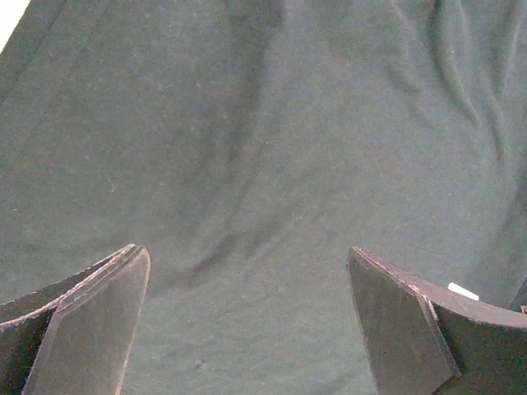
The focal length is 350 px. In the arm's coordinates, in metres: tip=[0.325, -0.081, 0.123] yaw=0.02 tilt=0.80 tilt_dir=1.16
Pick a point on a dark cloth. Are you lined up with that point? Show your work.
Dark cloth: pixel (247, 138)
Going straight down, the gripper lands at: (188, 215)
Gap right in the image: about 0.045 m
Gap up in the image: about 0.054 m
Image right, in the arm's axes = (cos(yaw), sin(yaw)) = (cos(0.02), sin(0.02)) = (1.000, 0.020)
Image up, in the arm's axes = (-sin(yaw), cos(yaw)) = (-0.020, 1.000)
Move = gap right * image right + gap up * image up = 0.045 * (1.000, 0.020) + 0.054 * (-0.020, 1.000) = (0.044, 0.055) m
New position = tip + move = (0.325, -0.081) + (0.044, 0.055) = (0.369, -0.026) m
Distance to move = sqrt(0.044^2 + 0.055^2) = 0.070 m
Lined up (within 0.02 m)? 0.070 >= 0.02, so no
